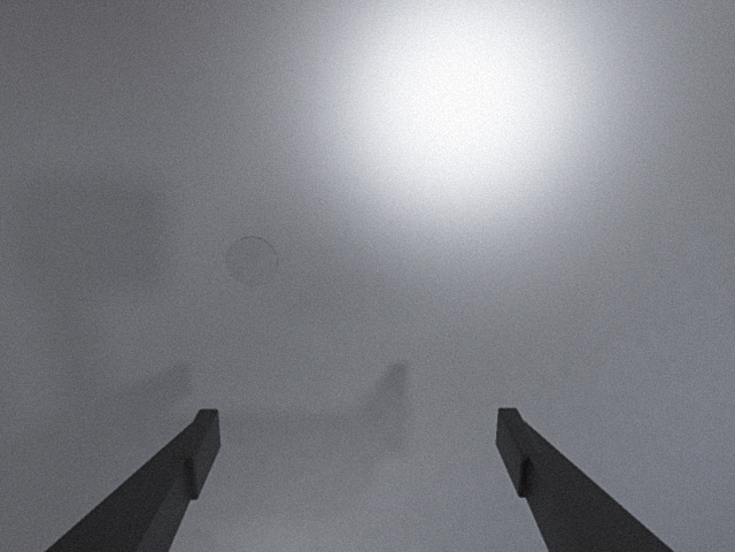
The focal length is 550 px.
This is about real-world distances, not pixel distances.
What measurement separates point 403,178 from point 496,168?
45mm

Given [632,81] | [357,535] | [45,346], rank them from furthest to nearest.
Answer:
[357,535]
[45,346]
[632,81]

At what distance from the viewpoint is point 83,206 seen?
0.876 feet

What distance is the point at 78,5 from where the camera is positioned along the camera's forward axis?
0.25m

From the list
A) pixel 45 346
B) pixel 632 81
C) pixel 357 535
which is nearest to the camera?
pixel 632 81

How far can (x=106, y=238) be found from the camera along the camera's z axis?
271 mm

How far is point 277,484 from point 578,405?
0.17 meters

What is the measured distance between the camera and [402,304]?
283mm

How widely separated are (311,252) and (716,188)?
203mm

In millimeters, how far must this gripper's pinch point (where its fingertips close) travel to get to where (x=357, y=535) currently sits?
168

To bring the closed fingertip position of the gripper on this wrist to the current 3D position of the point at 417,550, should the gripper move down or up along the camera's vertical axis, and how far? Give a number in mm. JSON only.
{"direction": "down", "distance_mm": 109}

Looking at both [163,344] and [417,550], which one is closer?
[163,344]

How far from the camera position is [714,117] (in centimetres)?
26.5

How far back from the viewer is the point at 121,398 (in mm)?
291

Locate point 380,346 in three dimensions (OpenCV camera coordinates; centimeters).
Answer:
(0.7, 3.7, 28.8)

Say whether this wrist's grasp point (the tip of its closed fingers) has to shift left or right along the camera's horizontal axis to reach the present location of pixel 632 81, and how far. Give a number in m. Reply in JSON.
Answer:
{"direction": "right", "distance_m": 0.127}

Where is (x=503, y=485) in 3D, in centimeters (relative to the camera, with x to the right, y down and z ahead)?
(7.6, 11.7, 30.9)

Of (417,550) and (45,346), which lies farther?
(417,550)

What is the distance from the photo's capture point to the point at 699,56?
25.8cm

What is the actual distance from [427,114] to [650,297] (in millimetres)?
149

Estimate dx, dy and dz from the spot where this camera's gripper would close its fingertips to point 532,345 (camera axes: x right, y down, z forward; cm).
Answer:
(8.9, -1.2, 11.2)

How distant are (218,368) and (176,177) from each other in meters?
0.10

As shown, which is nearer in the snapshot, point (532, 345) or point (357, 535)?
point (532, 345)

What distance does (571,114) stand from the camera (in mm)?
263

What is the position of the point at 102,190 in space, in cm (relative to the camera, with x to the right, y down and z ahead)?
(-12.7, -4.1, 26.5)

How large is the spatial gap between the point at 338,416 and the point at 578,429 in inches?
5.18

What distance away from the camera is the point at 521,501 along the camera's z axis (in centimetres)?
31.2
